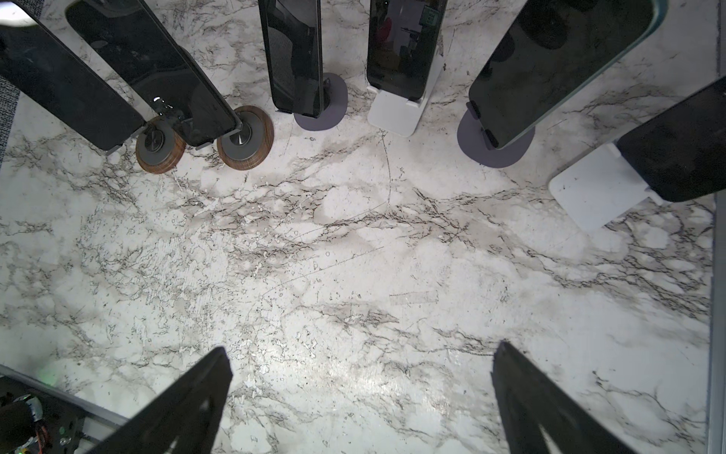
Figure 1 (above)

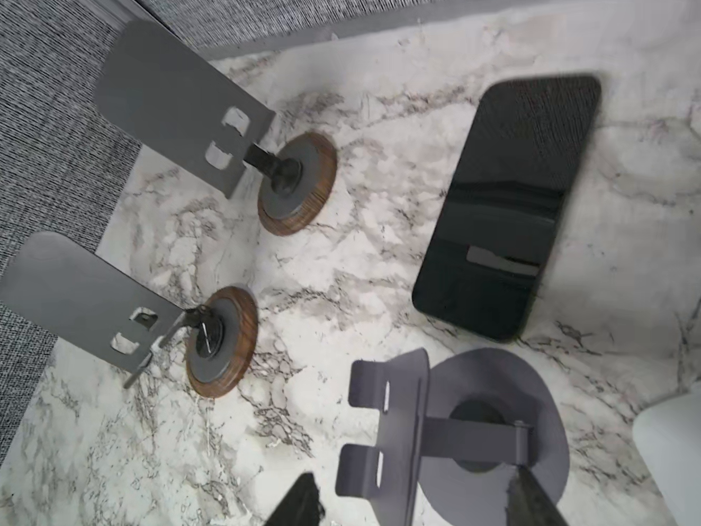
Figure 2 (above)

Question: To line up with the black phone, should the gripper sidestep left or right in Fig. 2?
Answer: right

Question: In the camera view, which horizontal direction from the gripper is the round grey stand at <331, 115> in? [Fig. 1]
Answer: left

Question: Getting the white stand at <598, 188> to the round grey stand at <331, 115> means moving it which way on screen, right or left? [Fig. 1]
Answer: left

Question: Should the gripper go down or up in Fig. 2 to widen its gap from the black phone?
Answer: down

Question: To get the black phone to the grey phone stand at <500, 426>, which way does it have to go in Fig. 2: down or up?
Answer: down

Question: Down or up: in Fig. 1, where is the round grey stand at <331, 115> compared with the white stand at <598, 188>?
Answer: up

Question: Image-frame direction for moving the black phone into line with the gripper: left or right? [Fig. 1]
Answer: right

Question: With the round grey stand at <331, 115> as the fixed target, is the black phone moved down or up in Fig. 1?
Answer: down

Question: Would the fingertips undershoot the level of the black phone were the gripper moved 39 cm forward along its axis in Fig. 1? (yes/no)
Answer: no

